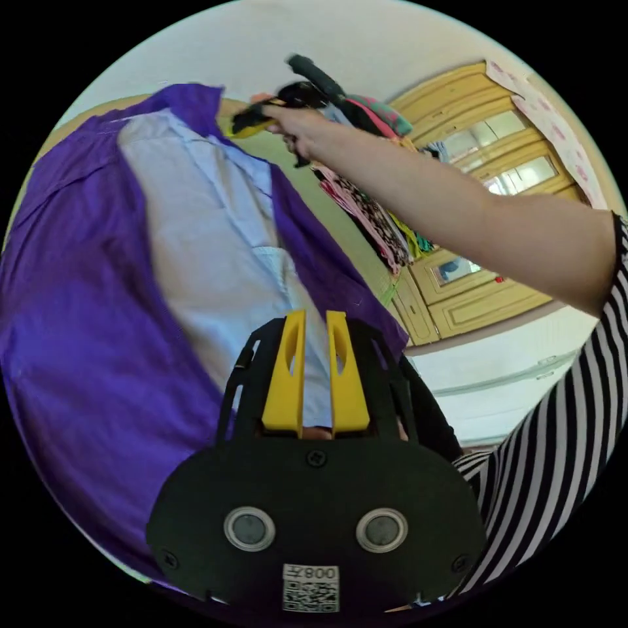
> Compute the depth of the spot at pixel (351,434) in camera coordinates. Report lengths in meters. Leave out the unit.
0.061
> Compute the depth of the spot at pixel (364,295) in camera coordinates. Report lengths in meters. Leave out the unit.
0.382
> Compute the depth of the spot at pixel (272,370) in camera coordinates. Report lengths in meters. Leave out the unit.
0.082
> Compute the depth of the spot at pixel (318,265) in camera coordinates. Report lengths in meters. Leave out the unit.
0.337
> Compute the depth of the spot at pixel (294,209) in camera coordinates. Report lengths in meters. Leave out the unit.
0.344
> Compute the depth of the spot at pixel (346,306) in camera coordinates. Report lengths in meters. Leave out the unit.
0.344
